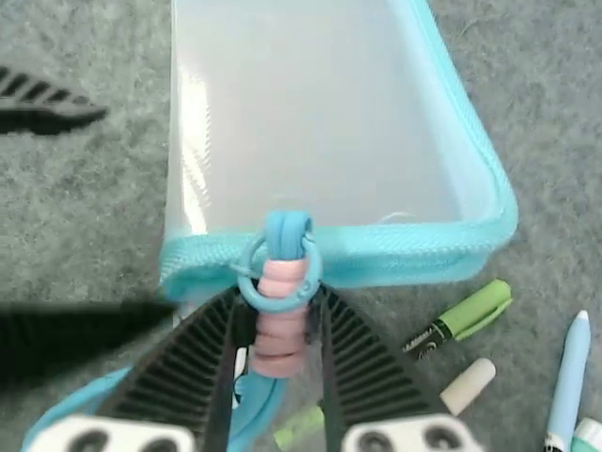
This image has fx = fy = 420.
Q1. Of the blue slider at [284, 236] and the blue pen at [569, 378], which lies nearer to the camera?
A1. The blue slider

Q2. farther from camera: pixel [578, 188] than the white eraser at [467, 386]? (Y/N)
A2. Y

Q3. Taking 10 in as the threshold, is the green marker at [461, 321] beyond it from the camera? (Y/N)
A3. N

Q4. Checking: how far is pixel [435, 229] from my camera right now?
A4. About 19.3 cm

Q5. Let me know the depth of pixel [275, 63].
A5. About 24.2 cm

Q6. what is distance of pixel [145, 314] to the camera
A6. About 13.1 cm

